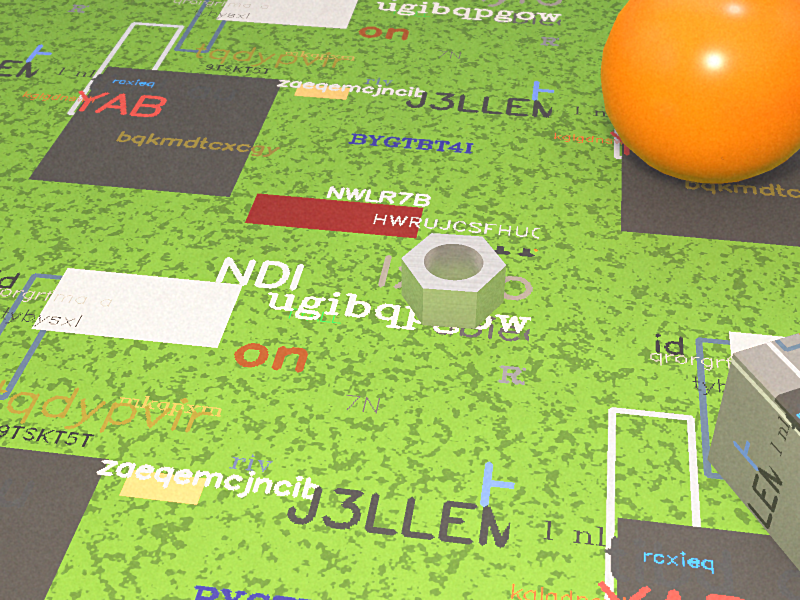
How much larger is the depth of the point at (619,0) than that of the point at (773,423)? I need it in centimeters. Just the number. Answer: 23.1
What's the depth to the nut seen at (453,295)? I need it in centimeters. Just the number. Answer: 32.4
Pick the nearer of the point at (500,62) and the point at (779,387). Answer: point at (779,387)
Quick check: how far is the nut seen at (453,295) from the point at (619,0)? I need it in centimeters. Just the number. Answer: 22.2
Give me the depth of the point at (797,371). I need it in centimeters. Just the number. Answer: 26.4
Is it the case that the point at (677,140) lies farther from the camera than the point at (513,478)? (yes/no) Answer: Yes
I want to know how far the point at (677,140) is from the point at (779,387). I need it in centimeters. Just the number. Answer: 11.8
